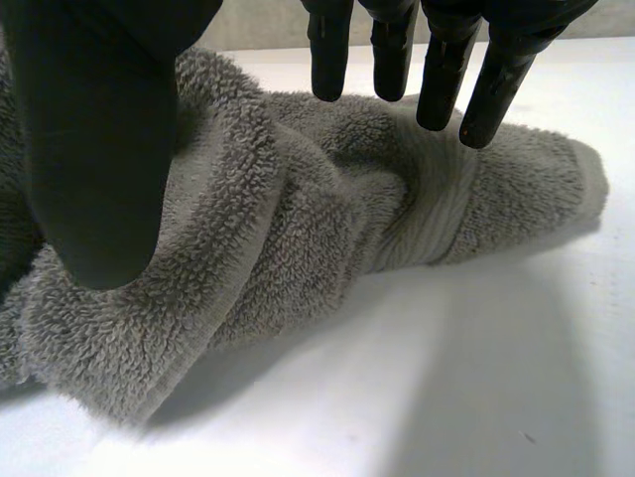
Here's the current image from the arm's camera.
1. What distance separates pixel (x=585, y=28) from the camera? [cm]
I'd say 55.0 cm.
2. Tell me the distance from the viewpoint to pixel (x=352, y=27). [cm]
Its depth is about 71.6 cm.
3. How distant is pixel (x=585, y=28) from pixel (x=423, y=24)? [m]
roughly 0.236 m
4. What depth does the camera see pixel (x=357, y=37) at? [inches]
I'd estimate 28.5 in.
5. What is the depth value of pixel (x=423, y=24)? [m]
Estimated at 0.656 m.
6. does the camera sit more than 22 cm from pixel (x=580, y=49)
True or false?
True.
